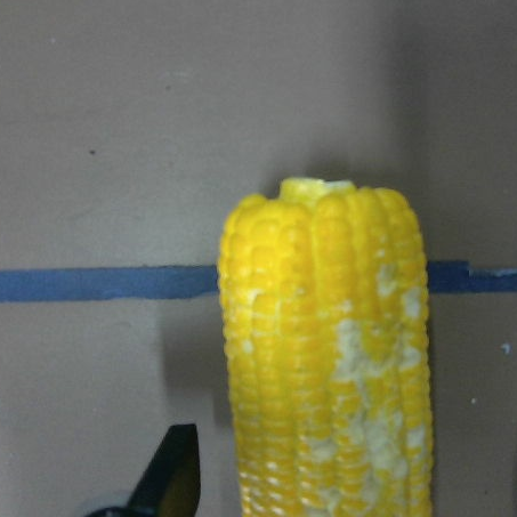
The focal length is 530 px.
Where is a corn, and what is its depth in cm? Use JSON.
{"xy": [323, 263], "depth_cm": 11.3}
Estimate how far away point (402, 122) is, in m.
0.153
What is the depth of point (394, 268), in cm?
11.6
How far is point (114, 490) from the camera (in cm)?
16.9
